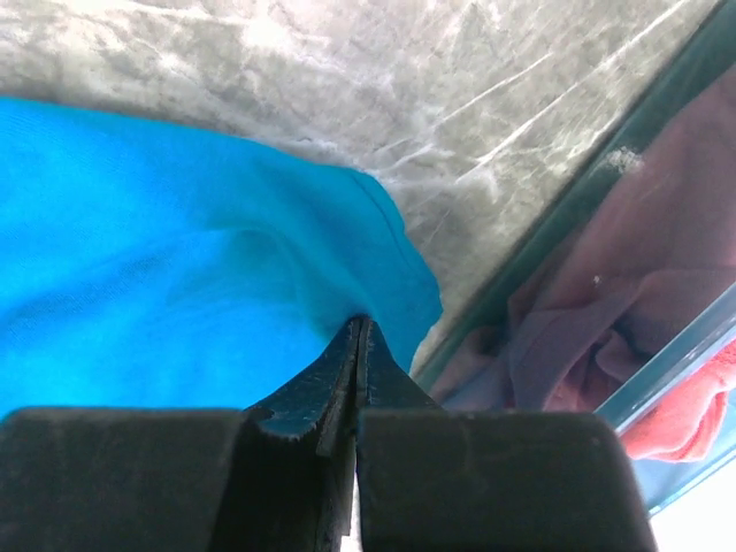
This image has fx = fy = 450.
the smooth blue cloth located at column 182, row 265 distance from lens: 13.0 centimeters
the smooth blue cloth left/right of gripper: left
